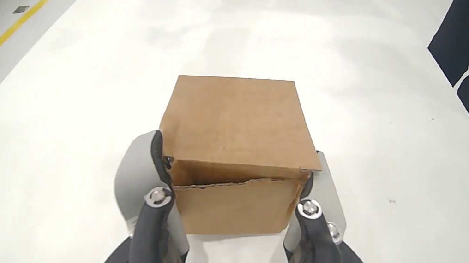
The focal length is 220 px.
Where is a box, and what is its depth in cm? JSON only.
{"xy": [239, 151], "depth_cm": 10.9}
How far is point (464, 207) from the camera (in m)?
0.184
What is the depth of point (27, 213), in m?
0.187
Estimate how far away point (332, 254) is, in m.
0.073
